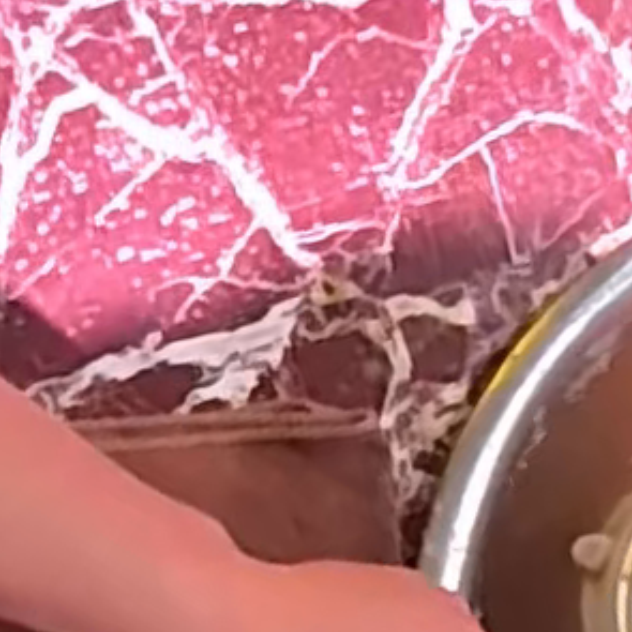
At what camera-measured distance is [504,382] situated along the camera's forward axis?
1.875 ft

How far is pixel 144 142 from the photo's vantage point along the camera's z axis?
0.597 metres

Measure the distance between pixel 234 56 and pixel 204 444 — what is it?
0.563 feet

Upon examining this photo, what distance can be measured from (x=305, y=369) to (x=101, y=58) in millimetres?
164

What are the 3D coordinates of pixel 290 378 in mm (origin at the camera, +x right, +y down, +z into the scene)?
(-11, 26, 575)

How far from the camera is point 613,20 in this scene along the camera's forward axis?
61.2 centimetres

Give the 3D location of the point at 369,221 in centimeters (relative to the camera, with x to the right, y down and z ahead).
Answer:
(2.3, -4.1, 59.2)

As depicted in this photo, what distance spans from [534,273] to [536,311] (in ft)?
0.056

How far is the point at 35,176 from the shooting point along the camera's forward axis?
0.593 m

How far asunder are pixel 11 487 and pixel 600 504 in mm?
291

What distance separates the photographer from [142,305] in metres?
0.582

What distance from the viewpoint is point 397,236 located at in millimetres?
590

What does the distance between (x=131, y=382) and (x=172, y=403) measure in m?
0.020

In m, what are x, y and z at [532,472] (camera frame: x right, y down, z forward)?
(0.093, 0.067, 0.593)

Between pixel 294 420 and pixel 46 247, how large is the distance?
0.426 feet

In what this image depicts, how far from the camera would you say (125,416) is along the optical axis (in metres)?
0.569

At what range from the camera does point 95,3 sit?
0.611 m

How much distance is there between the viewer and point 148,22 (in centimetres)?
60.8
